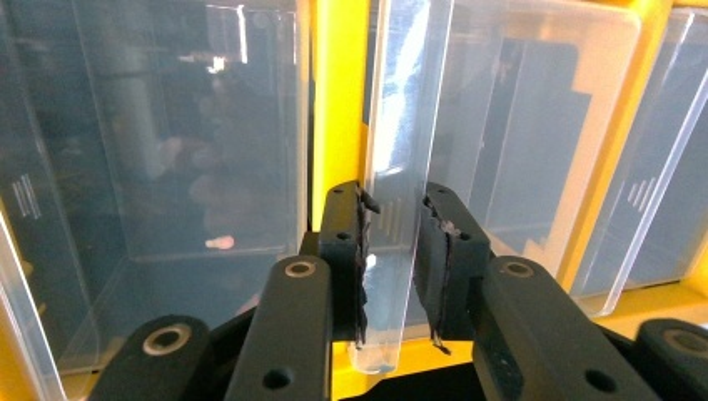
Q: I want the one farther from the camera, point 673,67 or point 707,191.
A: point 707,191
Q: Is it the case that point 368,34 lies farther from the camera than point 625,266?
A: no
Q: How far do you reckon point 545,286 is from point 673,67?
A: 9.8 cm
